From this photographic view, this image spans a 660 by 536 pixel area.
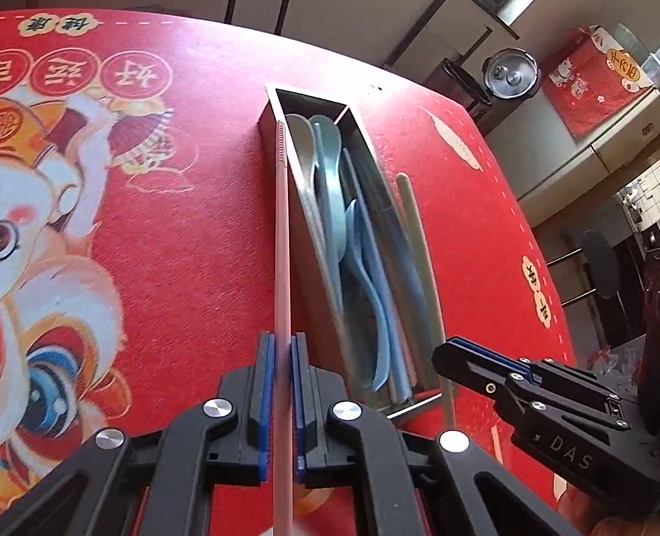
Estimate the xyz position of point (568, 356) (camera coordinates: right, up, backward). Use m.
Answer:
(0.396, -0.145, -0.462)

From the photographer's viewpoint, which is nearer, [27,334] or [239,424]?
[239,424]

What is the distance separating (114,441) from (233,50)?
410 mm

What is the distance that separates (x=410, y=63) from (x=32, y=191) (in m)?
1.575

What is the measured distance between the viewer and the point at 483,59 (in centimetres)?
138.2

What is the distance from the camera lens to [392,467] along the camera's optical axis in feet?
0.213

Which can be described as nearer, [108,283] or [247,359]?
[108,283]

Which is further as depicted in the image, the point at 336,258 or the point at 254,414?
the point at 336,258

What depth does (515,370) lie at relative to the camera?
6.01 inches

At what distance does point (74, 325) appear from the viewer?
0.525 ft

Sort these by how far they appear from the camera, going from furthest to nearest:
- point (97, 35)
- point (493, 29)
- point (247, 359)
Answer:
point (493, 29) > point (97, 35) > point (247, 359)

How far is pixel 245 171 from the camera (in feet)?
0.895

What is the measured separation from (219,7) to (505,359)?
1.231 meters

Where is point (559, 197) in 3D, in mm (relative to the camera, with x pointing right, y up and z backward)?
(1300, 368, -1626)

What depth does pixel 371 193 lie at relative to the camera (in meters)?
0.305

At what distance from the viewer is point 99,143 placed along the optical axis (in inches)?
8.29

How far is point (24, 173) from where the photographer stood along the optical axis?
169 mm

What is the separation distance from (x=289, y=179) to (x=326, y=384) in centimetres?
18.4

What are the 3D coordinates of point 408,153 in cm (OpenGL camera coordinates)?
(10.3, 14.3, -42.1)

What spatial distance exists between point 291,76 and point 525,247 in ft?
1.415

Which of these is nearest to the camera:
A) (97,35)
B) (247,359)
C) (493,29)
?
(247,359)

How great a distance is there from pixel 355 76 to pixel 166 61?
27.2cm

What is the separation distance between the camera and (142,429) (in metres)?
0.159
